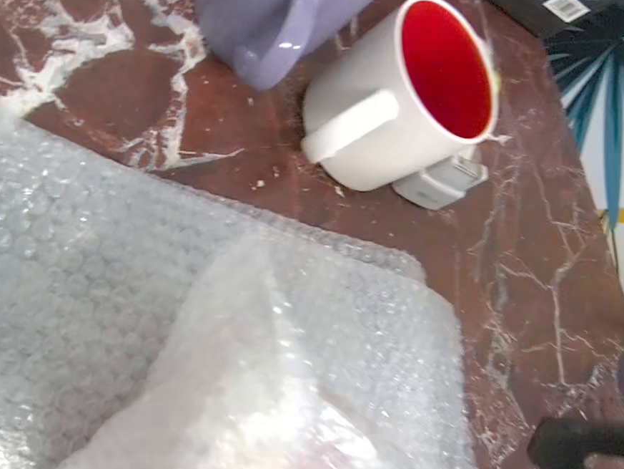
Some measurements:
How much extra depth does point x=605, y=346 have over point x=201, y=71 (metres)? 0.245
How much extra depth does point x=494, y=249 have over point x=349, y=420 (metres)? 0.286
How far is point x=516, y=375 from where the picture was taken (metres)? 0.427
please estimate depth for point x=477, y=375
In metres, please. 0.394
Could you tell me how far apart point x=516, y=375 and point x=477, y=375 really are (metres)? 0.050
